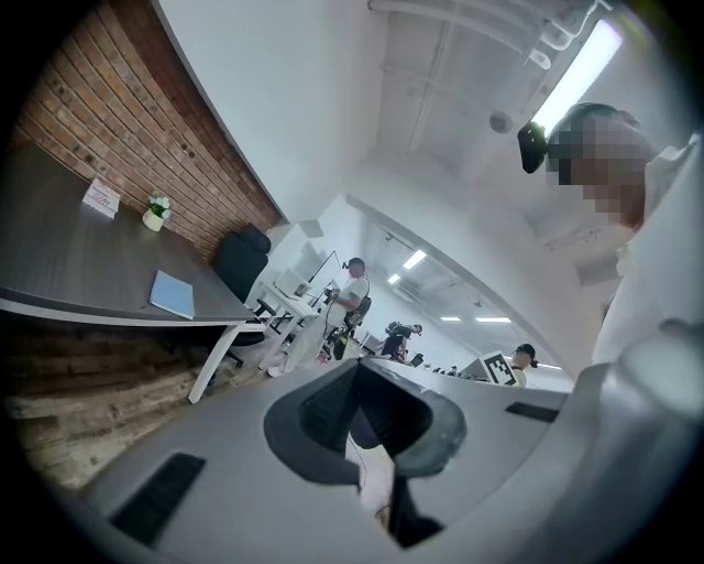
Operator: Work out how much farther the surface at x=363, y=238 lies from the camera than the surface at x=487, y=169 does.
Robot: 9.8 feet.
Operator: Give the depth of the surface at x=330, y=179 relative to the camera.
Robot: 5.6 feet.
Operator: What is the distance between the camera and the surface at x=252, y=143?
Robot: 2.5 feet.
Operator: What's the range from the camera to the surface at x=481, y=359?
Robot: 0.6 feet.
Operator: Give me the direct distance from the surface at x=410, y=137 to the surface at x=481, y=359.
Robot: 8.1 feet.
